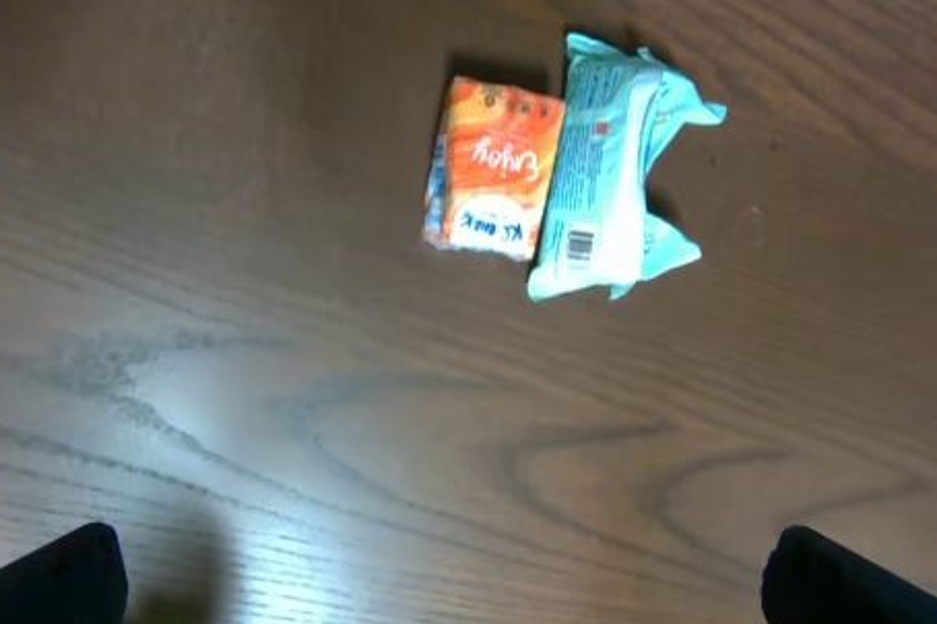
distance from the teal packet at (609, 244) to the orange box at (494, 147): 7 cm.
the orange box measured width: 5 cm.
